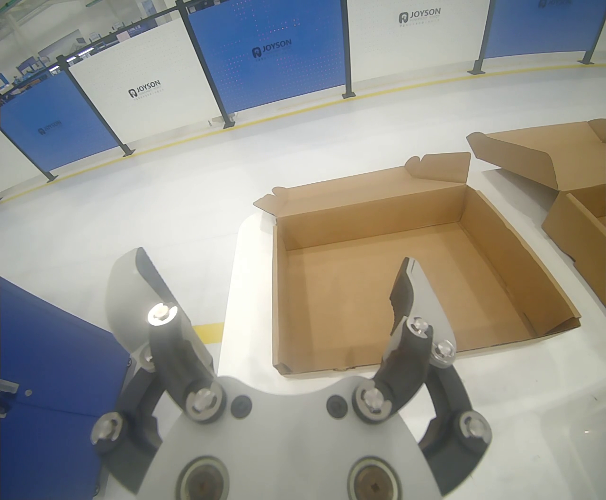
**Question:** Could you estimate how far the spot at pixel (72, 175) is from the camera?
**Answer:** 308.5 centimetres.

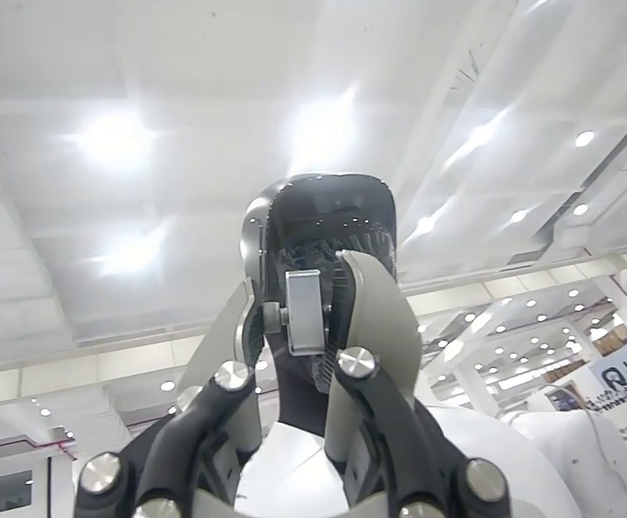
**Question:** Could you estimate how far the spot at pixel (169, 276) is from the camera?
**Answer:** 457.0 centimetres.

